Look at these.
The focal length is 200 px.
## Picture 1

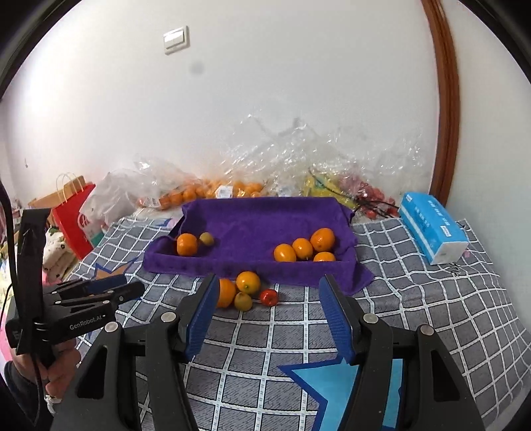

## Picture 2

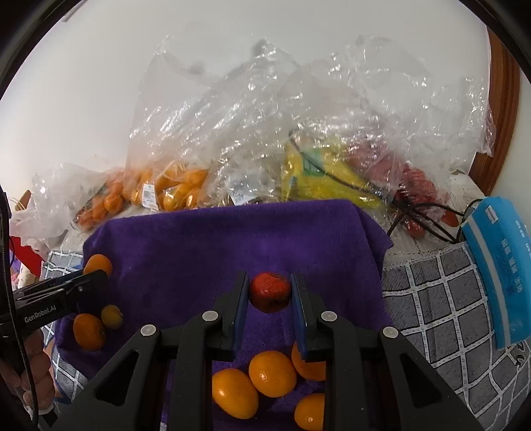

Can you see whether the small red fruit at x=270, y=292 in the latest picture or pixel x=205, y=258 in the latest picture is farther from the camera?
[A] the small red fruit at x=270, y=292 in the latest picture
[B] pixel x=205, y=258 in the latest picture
[B]
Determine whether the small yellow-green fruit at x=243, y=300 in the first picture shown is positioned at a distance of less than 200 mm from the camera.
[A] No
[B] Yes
[A]
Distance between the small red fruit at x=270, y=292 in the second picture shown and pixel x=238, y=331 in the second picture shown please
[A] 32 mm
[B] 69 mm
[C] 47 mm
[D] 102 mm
[A]
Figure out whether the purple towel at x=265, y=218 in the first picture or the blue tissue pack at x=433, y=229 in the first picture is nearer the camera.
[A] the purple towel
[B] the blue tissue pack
[B]
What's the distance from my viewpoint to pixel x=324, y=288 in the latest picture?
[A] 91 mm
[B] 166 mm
[B]
